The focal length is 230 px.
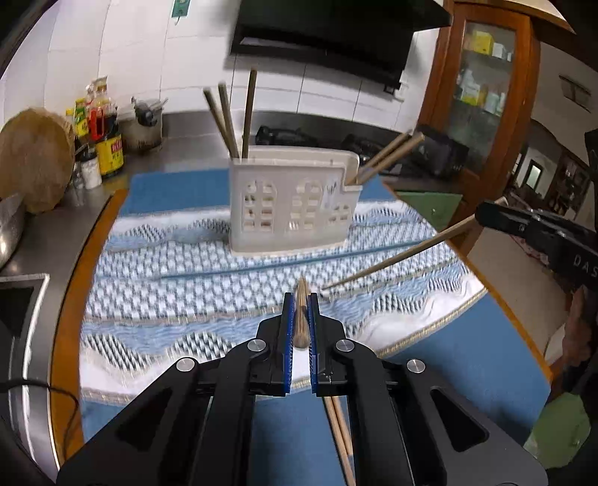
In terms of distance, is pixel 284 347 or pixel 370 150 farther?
pixel 370 150

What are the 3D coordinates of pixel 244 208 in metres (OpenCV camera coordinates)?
(-0.072, -0.042, 0.285)

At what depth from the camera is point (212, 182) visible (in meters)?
0.481

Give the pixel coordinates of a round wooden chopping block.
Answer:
[36, 161]

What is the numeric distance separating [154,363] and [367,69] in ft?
4.325

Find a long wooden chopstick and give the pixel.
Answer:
(301, 318)

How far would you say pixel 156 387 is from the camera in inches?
1.99

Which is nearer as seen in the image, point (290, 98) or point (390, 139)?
point (290, 98)

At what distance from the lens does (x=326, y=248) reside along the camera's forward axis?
0.375m

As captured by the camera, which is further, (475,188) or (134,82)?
(475,188)

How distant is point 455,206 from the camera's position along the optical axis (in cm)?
107.6

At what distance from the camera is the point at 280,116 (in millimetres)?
975

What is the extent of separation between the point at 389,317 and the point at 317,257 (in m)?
0.142

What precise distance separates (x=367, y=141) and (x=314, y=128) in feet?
0.901

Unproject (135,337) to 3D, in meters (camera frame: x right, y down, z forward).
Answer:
(-0.190, 0.110, 0.197)

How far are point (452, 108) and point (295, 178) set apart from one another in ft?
4.708

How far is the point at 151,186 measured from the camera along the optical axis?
0.433m

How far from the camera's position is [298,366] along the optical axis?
0.221 metres

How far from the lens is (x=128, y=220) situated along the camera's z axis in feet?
1.127
